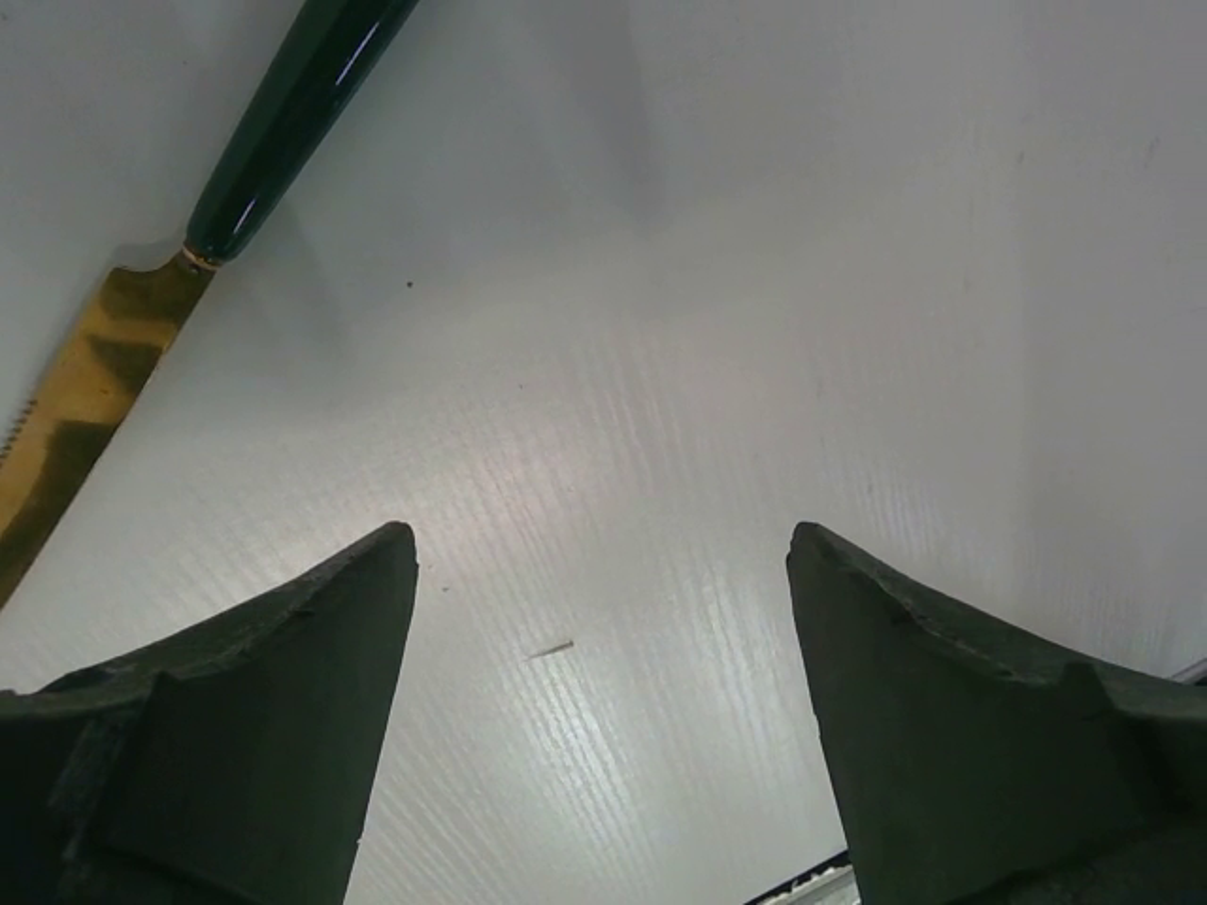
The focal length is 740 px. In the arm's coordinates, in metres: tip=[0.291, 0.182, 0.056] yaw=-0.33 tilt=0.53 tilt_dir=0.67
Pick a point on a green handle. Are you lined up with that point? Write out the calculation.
Green handle: pixel (336, 38)
Where the gripper would land: (546, 443)
Offset right in the picture ~ -0.038 m
Offset up in the picture ~ 0.089 m
Picture right, in the arm's axes = (cos(yaw), sin(yaw)) = (cos(-0.33), sin(-0.33)) = (0.946, -0.324)
Picture up, in the arm's axes = (-sin(yaw), cos(yaw)) = (0.324, 0.946)
Move = offset right * picture right + offset up * picture up = -0.038 * (0.946, -0.324) + 0.089 * (0.324, 0.946) = (-0.007, 0.097) m
Target = tip + move = (0.291, 0.182) + (-0.007, 0.097) = (0.284, 0.279) m
Distance to move = sqrt((-0.007)**2 + 0.097**2) = 0.097 m
Lined up (within 0.02 m)? 0.097 >= 0.02, so no
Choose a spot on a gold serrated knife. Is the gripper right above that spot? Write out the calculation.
Gold serrated knife: pixel (99, 372)
Where the gripper would land: (546, 443)
Offset right in the picture ~ -0.093 m
Offset up in the picture ~ 0.030 m
Picture right, in the arm's axes = (cos(yaw), sin(yaw)) = (cos(-0.33), sin(-0.33)) = (0.946, -0.324)
Picture up, in the arm's axes = (-sin(yaw), cos(yaw)) = (0.324, 0.946)
Move = offset right * picture right + offset up * picture up = -0.093 * (0.946, -0.324) + 0.030 * (0.324, 0.946) = (-0.078, 0.059) m
Target = tip + move = (0.291, 0.182) + (-0.078, 0.059) = (0.213, 0.241) m
Distance to move = sqrt((-0.078)**2 + 0.059**2) = 0.098 m
Lined up (within 0.02 m)? 0.098 >= 0.02, so no
